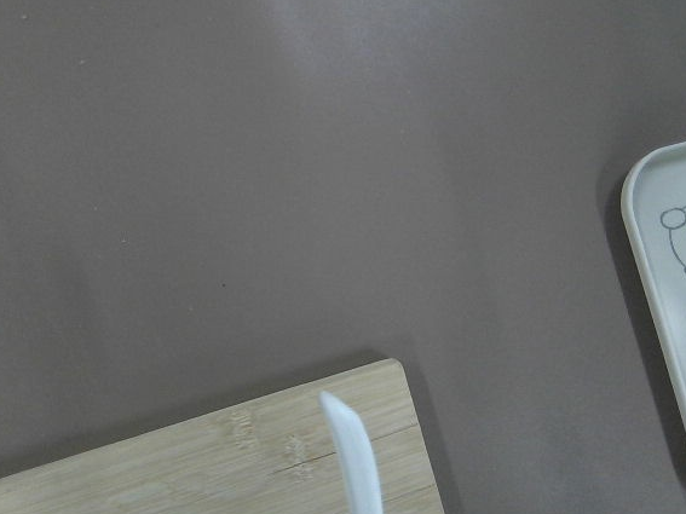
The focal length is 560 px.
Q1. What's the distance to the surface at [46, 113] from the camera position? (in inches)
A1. about 10.9 inches

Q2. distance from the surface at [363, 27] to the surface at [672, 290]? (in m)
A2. about 0.236 metres

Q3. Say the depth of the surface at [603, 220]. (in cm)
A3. about 33.1 centimetres

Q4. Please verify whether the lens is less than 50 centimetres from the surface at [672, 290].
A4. yes

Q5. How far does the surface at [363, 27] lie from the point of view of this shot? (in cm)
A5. about 31.3 centimetres

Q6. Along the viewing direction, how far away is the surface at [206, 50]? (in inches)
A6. about 11.6 inches

